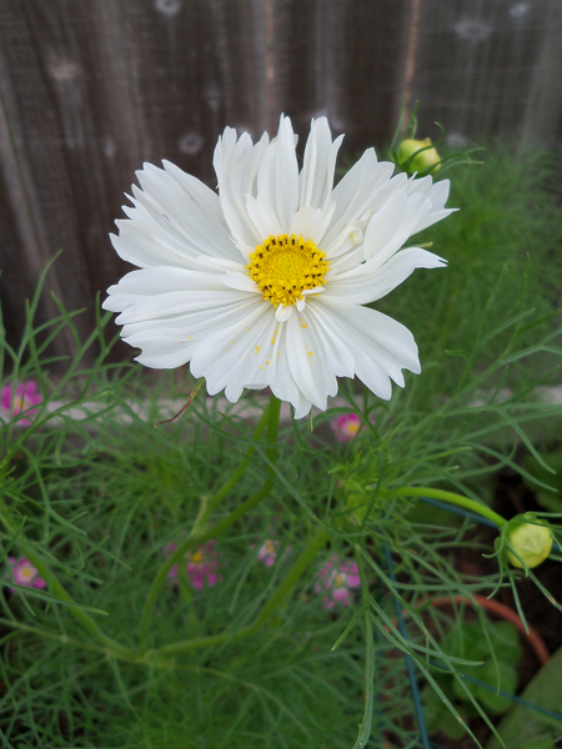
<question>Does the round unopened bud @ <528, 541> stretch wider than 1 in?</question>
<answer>no</answer>
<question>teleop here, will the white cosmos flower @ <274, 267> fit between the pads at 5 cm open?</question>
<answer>no</answer>
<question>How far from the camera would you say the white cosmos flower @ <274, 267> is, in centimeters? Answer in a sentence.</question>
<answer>The range from the camera to the white cosmos flower @ <274, 267> is 20.9 cm.</answer>
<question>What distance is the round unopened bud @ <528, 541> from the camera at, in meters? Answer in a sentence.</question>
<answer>The round unopened bud @ <528, 541> lies at roughly 0.203 m from the camera.</answer>
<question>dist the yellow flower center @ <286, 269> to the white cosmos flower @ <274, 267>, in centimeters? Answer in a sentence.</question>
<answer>The vector from the yellow flower center @ <286, 269> to the white cosmos flower @ <274, 267> has a length of 0.3 cm.</answer>
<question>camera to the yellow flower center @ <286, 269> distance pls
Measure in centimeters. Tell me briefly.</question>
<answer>The depth of the yellow flower center @ <286, 269> is 20.9 cm.</answer>
